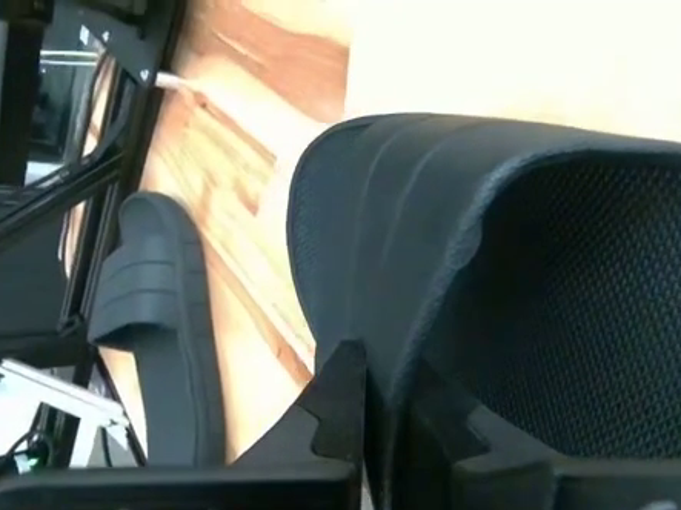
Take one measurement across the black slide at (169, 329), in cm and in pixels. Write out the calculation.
Actual size ~ 9.1 cm
Edges: (91, 340), (212, 324)
Apparent size = sqrt((212 - 91)**2 + (340 - 324)**2) = 122 px
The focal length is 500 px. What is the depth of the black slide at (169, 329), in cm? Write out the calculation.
Depth = focal length * actual size / apparent size = 500 * 9.1 / 122 = 37.3 cm
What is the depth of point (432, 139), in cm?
9.7
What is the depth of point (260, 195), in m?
0.33
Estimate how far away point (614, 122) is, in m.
0.13
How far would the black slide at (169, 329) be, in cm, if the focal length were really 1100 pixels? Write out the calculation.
Depth = focal length * actual size / apparent size = 1100 * 9.1 / 122 = 82.0 cm
